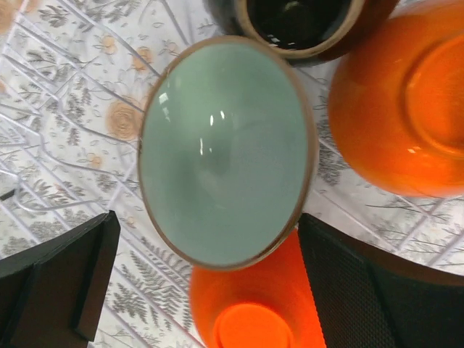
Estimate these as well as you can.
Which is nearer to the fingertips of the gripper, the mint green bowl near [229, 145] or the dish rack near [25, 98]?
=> the mint green bowl
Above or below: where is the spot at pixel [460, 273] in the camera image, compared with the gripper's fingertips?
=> below
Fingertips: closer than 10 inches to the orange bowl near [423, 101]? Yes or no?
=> yes
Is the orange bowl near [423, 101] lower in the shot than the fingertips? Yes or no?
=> no
